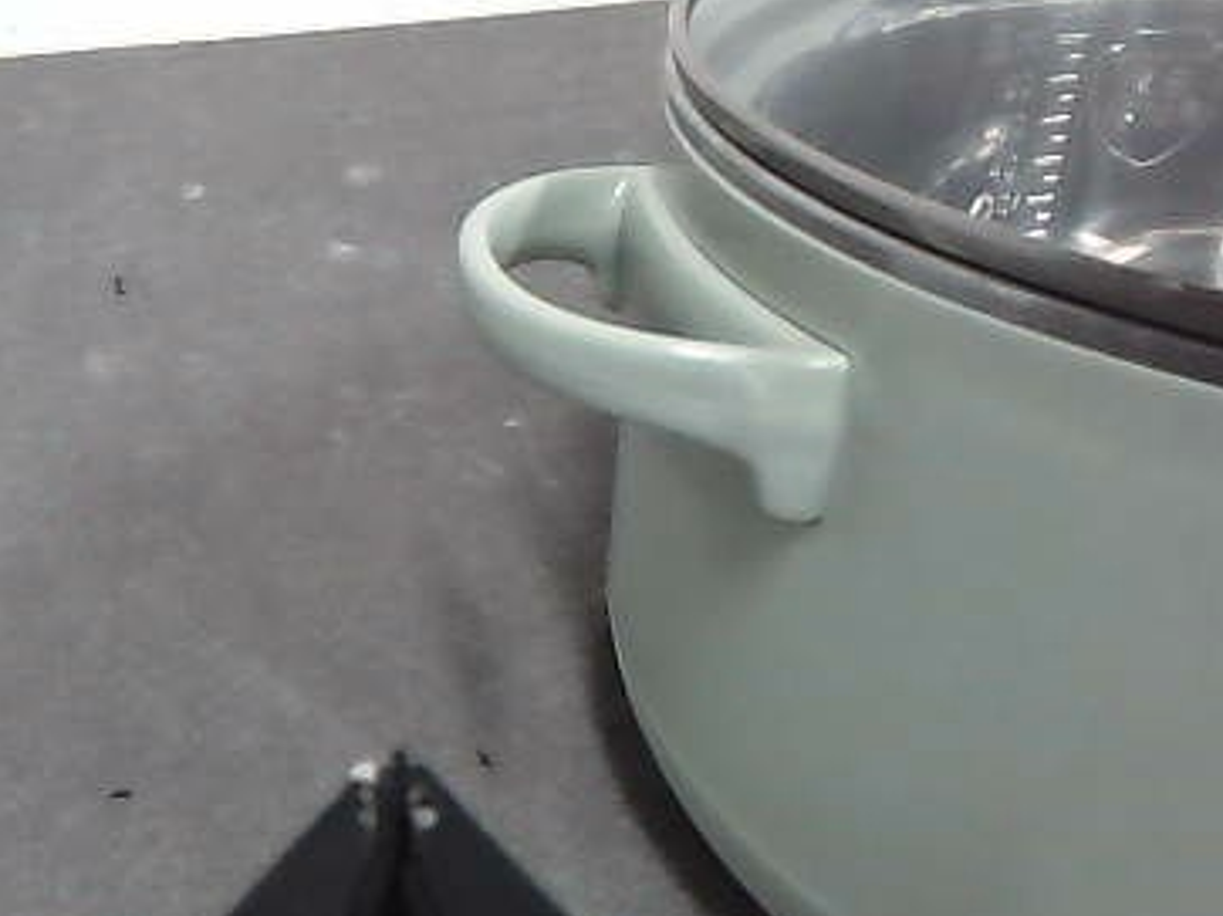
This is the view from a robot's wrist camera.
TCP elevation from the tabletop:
12.0 cm.
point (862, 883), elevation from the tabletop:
4.5 cm.
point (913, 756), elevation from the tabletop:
7.2 cm.
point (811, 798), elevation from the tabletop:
5.3 cm.
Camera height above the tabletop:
21.5 cm.
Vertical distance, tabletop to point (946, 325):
13.4 cm.
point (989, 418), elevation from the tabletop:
12.6 cm.
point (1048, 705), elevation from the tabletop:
9.1 cm.
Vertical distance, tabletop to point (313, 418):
0.0 cm.
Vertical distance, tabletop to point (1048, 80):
11.3 cm.
